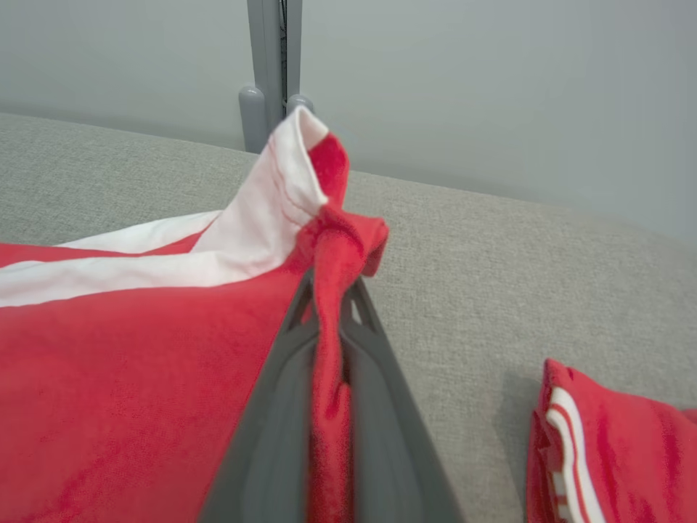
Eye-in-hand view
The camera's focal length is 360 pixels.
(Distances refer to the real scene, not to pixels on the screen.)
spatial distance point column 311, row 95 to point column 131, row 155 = 12.0 inches
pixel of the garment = column 53, row 363
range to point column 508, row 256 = 9.8 inches
